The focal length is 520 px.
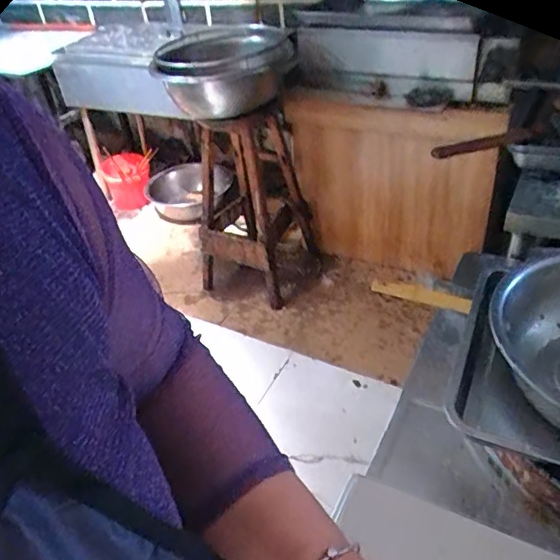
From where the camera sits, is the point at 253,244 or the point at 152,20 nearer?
the point at 253,244

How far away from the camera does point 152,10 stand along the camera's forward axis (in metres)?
2.200

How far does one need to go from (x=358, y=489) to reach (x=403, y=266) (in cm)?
148.8

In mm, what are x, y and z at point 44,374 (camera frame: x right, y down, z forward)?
(-85, 34, 187)

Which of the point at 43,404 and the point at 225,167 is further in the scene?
the point at 225,167

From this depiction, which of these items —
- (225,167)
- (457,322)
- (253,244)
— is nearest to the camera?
(457,322)

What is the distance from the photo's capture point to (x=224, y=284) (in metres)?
1.890

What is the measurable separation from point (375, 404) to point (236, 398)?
48.08 inches

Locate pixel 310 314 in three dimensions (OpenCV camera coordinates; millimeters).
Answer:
(110, 126, 1891)

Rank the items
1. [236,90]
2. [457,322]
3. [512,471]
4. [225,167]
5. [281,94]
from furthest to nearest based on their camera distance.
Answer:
[225,167], [281,94], [236,90], [457,322], [512,471]

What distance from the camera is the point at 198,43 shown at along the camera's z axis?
169.8 cm

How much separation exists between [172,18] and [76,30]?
64.5cm

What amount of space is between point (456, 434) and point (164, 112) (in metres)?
1.583

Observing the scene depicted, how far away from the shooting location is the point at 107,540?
0.179 metres

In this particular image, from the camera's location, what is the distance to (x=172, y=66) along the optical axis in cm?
153.1

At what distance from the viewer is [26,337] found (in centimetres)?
18.6

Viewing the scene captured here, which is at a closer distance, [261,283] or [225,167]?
[261,283]

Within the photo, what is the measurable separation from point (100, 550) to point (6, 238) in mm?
116

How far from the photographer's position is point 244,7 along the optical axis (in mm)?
2022

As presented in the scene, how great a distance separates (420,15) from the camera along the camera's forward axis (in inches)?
57.15

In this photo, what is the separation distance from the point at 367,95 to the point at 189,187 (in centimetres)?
113.4

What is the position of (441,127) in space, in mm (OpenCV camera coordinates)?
(453, -428, 1450)

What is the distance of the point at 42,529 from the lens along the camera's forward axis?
16.5 cm
